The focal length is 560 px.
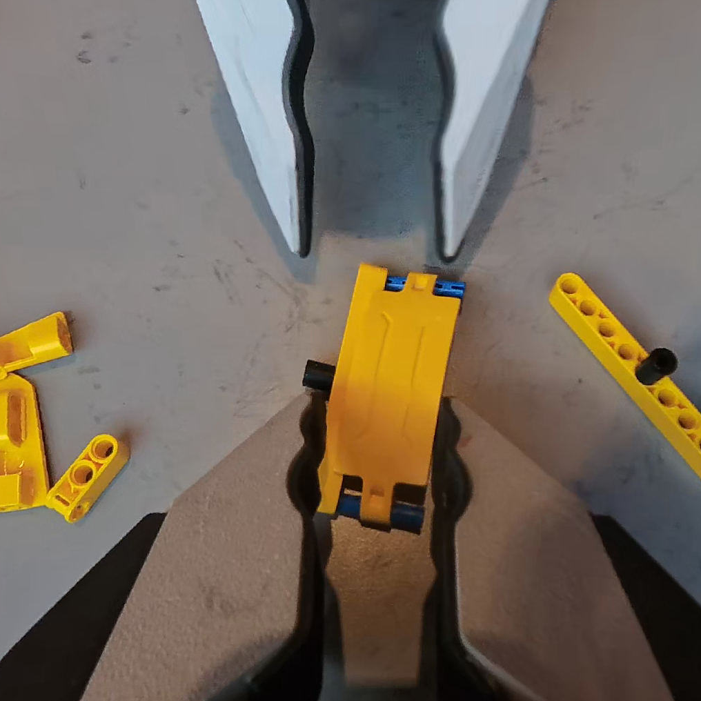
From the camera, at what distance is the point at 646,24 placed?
0.207 meters

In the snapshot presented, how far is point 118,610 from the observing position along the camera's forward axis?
2.87 inches

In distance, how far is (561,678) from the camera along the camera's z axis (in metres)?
0.060

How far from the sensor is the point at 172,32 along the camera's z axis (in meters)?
0.211

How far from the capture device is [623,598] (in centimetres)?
7.1

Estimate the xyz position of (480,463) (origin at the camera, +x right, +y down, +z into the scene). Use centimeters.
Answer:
(2.5, 2.3, 10.3)

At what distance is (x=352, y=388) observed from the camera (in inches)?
5.65

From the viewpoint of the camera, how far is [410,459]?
13.5cm

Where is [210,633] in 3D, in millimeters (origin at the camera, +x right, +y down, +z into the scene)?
(-18, 38, 69)

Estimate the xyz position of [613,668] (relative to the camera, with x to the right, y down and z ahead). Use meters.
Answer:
(0.033, 0.040, 0.061)

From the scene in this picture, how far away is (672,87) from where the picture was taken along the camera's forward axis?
0.196 m

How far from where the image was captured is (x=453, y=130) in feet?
0.459
